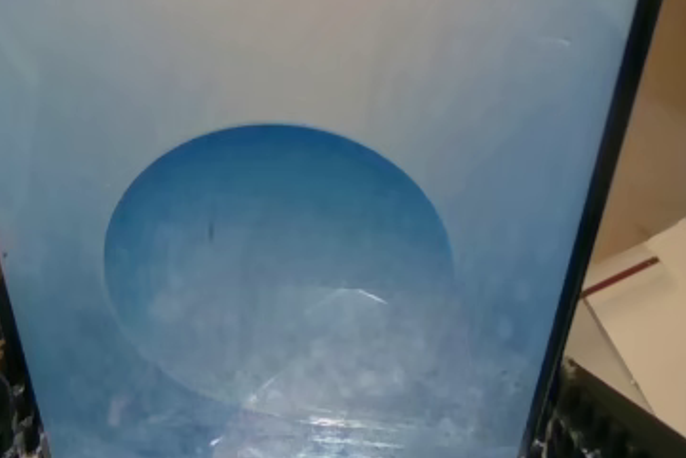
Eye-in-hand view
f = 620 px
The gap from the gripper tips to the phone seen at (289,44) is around 2.1 in.
